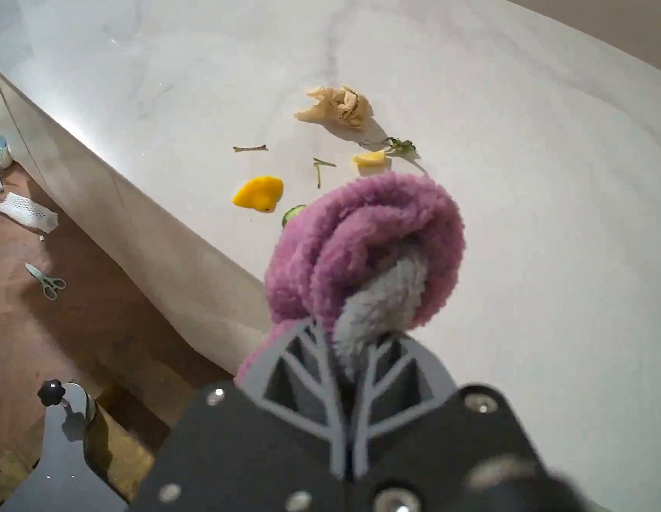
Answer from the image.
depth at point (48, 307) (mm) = 1092
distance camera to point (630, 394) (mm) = 215
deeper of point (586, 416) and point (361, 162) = point (361, 162)
